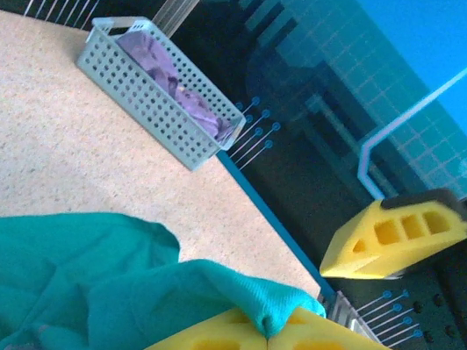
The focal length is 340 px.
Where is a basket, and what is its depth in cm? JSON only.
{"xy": [102, 60], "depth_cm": 55.3}
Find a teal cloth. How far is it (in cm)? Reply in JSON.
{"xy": [53, 274], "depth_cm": 30.0}
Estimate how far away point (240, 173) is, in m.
0.801
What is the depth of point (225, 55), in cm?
75.6
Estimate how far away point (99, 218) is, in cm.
41.2
